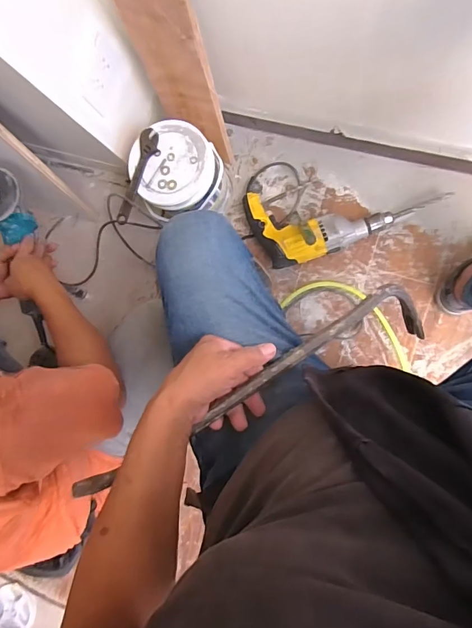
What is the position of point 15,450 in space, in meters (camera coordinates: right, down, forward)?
(-0.223, 0.139, 0.420)

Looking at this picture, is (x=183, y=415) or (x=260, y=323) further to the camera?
(x=260, y=323)

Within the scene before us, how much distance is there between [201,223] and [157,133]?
404 millimetres

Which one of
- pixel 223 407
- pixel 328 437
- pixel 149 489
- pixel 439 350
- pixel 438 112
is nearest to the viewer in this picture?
pixel 328 437

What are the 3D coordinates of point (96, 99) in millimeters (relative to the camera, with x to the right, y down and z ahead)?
(-260, -399, 769)

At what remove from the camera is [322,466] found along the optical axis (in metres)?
0.31

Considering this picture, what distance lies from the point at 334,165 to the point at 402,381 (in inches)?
28.55

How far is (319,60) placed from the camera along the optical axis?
0.73 m

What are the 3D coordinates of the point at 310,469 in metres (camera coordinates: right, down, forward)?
(0.056, 0.118, 0.311)

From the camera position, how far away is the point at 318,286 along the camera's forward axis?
956 millimetres

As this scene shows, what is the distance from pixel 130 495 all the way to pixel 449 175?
0.89m

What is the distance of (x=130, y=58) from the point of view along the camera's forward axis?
821mm

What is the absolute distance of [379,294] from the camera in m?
0.50

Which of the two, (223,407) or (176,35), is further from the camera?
(176,35)

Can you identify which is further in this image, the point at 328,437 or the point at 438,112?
the point at 438,112

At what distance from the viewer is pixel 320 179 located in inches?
38.16

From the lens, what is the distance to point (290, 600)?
0.21 meters

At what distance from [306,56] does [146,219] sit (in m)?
0.42

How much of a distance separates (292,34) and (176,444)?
671mm

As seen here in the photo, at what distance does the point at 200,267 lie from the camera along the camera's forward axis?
508 mm

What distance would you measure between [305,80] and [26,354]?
943mm

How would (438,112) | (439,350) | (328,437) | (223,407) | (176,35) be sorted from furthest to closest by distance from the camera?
(439,350) → (438,112) → (176,35) → (223,407) → (328,437)

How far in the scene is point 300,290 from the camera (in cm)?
96.1
